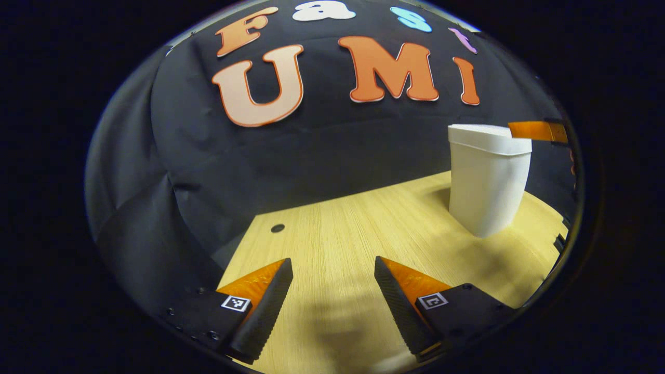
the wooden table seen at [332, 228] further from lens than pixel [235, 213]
Nope
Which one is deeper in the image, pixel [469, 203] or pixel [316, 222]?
Pixel [316, 222]
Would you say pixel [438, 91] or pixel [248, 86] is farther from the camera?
Pixel [438, 91]
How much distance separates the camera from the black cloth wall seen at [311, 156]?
52 centimeters
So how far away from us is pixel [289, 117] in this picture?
45 centimeters
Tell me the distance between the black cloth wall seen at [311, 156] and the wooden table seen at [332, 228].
27 centimeters
